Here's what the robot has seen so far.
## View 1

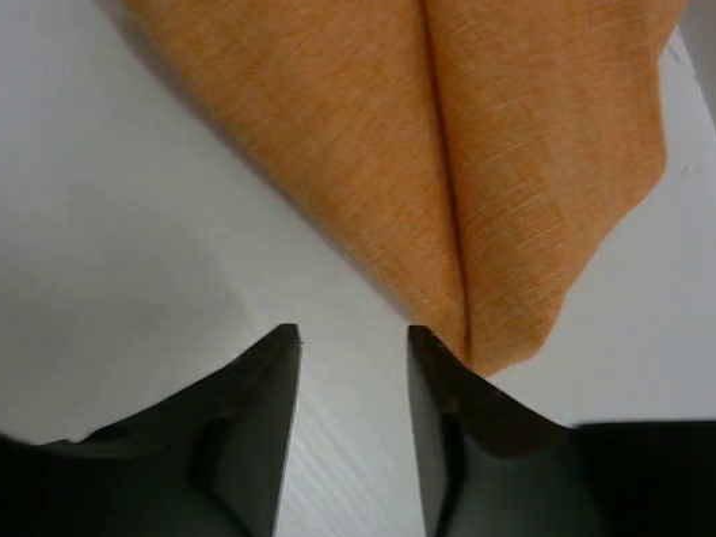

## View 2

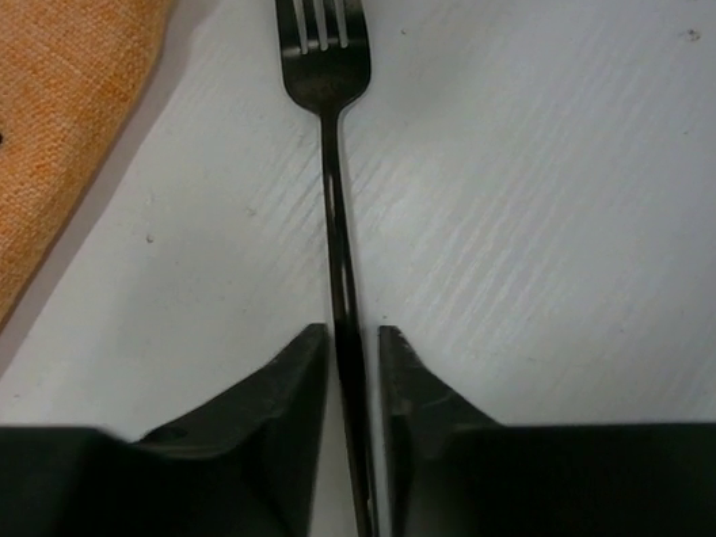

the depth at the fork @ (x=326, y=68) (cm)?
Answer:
14.9 centimetres
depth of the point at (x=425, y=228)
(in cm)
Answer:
15.1 centimetres
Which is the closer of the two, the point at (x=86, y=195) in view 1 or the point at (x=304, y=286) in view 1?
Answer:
The point at (x=86, y=195) in view 1
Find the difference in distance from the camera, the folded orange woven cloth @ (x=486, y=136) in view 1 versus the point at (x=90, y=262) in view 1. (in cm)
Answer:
4.6 centimetres
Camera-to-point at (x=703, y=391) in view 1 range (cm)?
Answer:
36.8 centimetres
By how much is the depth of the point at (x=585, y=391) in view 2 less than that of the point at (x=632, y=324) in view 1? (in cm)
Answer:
19.0 centimetres
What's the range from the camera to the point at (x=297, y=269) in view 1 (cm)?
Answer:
21.9 centimetres
